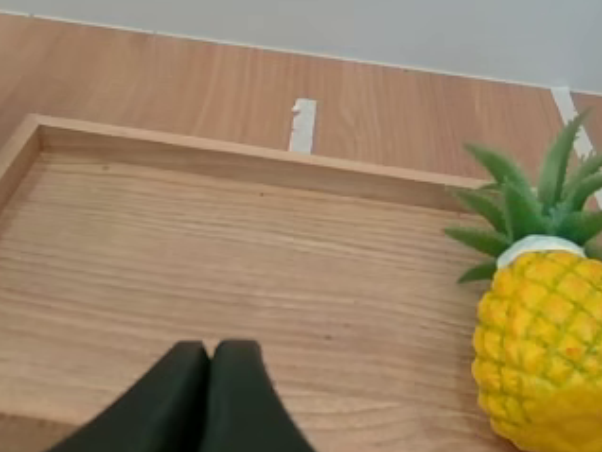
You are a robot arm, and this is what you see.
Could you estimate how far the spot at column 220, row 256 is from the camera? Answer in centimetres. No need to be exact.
I'd say 30 centimetres.
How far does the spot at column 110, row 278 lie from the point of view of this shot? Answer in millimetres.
The depth is 288 millimetres.
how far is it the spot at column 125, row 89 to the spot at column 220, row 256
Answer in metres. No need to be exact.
Close to 0.16 metres.
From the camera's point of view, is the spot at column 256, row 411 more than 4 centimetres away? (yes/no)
yes
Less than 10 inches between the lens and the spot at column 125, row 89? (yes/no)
no
